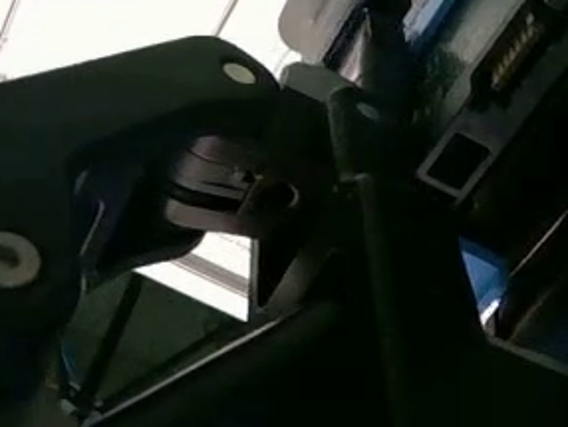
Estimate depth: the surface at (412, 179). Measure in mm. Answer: The surface at (412, 179) is at a depth of 109 millimetres.
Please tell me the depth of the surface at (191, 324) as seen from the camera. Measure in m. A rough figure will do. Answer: The surface at (191, 324) has a depth from the camera of 1.49 metres.
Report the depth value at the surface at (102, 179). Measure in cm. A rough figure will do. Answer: The camera sees the surface at (102, 179) at a depth of 9 centimetres.
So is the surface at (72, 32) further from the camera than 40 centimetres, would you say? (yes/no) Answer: no
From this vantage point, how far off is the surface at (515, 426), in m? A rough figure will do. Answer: The estimated depth of the surface at (515, 426) from the camera is 0.07 metres.
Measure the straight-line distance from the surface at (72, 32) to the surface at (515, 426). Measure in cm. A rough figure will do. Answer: A straight line from the surface at (72, 32) to the surface at (515, 426) would be 24 centimetres long.
